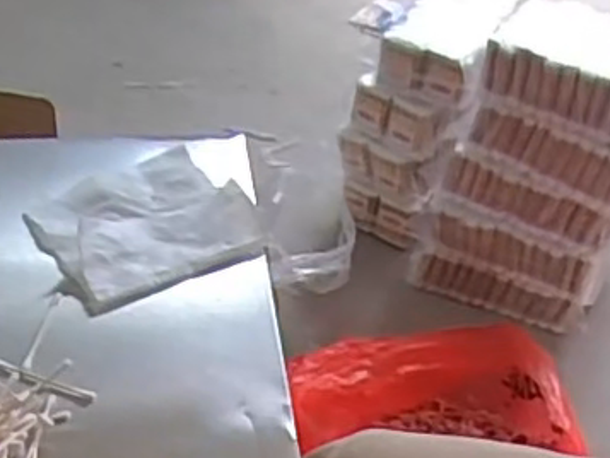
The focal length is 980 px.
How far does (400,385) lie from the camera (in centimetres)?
107.3

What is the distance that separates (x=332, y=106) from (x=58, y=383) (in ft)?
3.25

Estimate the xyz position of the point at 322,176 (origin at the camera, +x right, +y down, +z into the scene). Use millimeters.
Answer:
(22, -72, 1418)

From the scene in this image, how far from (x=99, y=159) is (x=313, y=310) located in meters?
0.57

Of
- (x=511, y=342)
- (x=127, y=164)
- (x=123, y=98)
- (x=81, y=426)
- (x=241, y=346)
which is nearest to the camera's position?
(x=81, y=426)

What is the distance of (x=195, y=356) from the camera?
638mm

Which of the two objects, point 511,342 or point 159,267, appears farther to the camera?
point 511,342

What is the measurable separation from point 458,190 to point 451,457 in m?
0.72

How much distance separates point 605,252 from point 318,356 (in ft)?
1.12

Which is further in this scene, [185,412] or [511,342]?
[511,342]

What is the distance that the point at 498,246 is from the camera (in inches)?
48.41

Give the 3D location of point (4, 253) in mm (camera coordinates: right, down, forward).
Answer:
(-212, 16, 679)

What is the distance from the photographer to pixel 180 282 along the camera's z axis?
2.217ft

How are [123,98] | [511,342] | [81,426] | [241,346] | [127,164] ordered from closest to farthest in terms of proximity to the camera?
1. [81,426]
2. [241,346]
3. [127,164]
4. [511,342]
5. [123,98]

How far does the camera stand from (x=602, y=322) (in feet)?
4.20

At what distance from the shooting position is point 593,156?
1.10m

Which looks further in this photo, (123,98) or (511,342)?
(123,98)

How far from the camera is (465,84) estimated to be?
115.8cm

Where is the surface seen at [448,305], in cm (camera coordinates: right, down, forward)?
(18.4, 10.1, 130.8)

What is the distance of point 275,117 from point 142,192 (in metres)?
0.81

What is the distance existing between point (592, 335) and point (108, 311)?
785mm

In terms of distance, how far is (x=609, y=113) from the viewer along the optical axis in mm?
1063

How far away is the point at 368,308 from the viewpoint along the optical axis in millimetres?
1298
